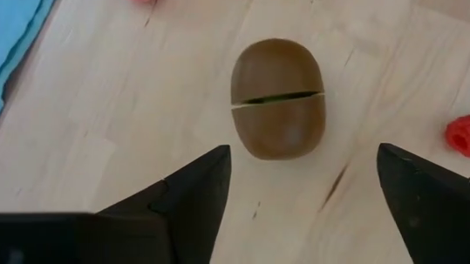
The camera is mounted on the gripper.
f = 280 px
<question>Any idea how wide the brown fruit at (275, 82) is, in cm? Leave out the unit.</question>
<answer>4.7</answer>
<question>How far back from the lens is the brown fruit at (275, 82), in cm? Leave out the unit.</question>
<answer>13.6</answer>
